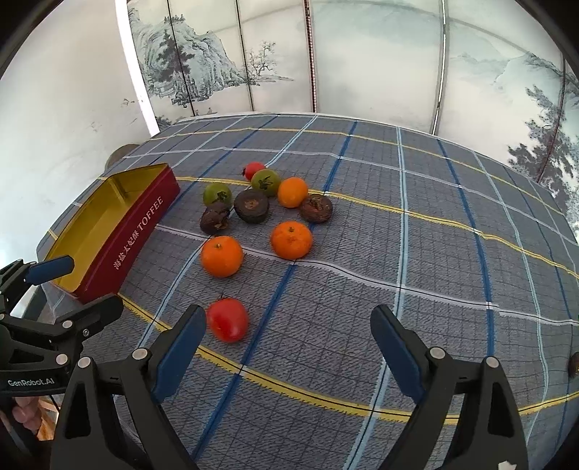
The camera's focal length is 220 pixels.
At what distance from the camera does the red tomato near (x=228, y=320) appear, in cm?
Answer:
~15.2 cm
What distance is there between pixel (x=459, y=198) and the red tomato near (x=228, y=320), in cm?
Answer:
~34.0 cm
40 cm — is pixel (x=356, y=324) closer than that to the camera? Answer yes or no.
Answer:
yes
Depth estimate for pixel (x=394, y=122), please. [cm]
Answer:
~68.9 cm
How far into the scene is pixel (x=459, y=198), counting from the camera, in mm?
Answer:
~252 mm
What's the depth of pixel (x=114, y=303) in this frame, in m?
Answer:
~0.108 m
